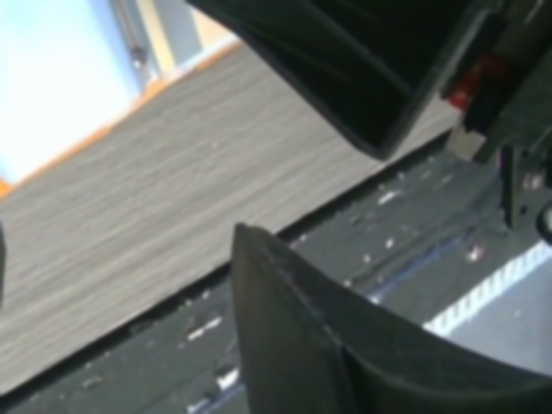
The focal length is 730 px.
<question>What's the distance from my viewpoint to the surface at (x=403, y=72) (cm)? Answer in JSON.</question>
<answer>{"value_cm": 16.9}</answer>
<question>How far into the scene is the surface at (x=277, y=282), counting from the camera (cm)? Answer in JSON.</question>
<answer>{"value_cm": 11.0}</answer>
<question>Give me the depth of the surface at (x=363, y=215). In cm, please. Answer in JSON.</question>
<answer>{"value_cm": 38.6}</answer>
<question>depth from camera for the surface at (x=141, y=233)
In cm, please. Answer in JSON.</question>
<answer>{"value_cm": 29.3}</answer>
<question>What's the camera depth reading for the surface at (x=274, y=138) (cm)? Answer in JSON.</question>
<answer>{"value_cm": 32.5}</answer>
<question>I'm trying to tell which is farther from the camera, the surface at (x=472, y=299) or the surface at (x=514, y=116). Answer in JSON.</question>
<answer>{"value": "surface at (x=472, y=299)"}</answer>
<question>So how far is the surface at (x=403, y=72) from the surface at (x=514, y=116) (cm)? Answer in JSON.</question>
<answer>{"value_cm": 2.5}</answer>
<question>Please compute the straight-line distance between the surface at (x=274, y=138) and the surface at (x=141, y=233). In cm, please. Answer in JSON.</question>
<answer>{"value_cm": 7.5}</answer>
